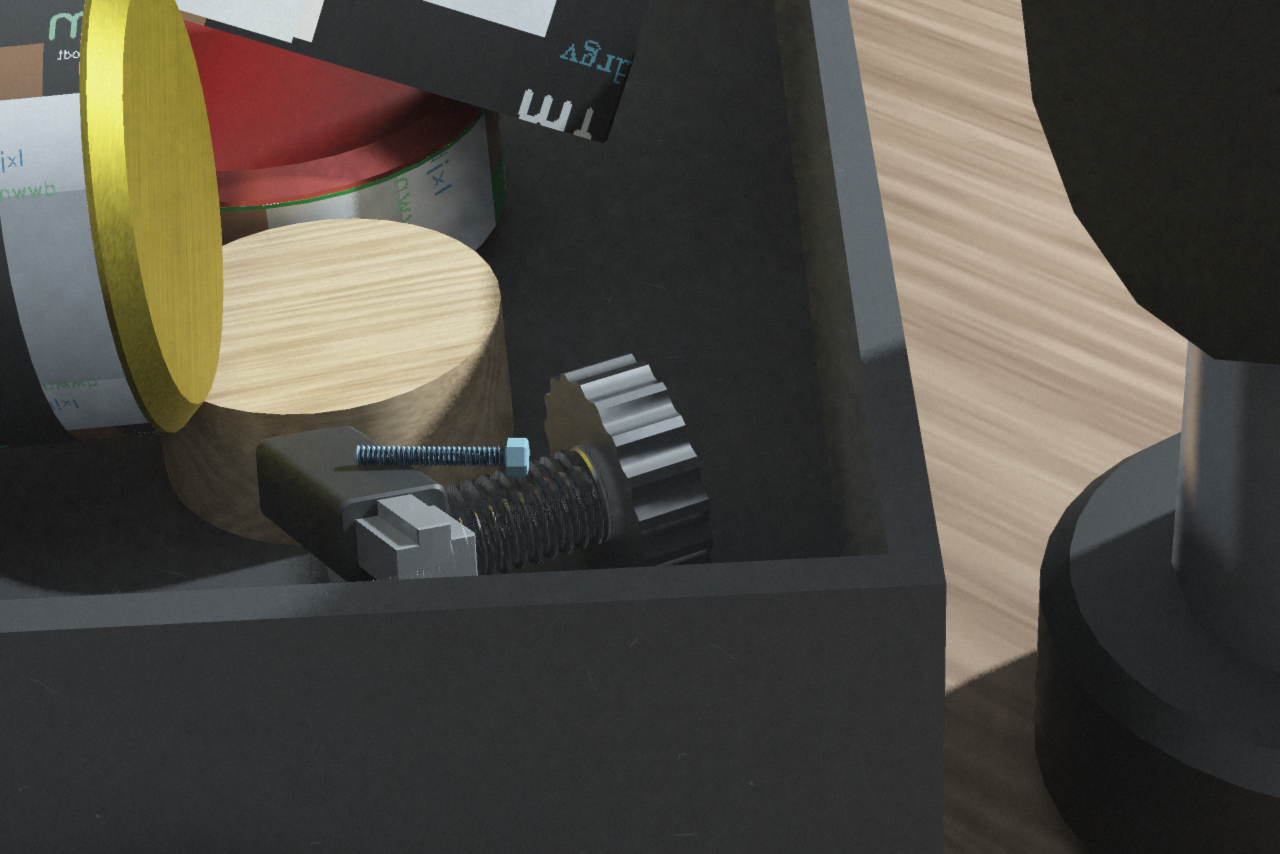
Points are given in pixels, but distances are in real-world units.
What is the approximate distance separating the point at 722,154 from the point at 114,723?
0.818ft

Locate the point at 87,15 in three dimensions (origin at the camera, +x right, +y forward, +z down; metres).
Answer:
(-0.078, 0.377, -0.058)

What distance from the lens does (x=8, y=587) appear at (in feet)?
1.415

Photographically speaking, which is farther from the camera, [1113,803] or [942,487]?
[942,487]

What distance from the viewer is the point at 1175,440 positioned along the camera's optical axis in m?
0.392

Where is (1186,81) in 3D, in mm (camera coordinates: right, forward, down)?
(62, 303, -39)

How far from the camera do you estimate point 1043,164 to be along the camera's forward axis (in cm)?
52.9

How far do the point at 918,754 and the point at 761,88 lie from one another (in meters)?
0.261

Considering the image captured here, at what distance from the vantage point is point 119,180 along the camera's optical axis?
373 millimetres

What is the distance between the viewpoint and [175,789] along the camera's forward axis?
12.64 inches

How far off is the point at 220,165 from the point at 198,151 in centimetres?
4.4

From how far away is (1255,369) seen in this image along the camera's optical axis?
0.328 meters

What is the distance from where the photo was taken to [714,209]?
0.517 metres

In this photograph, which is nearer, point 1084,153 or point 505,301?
point 1084,153

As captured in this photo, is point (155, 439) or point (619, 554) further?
point (155, 439)

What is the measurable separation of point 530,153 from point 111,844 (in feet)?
0.793

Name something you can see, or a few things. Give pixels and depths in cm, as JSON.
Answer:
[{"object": "plug", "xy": [360, 509], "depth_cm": 36.4}]

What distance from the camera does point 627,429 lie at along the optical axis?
0.396 metres
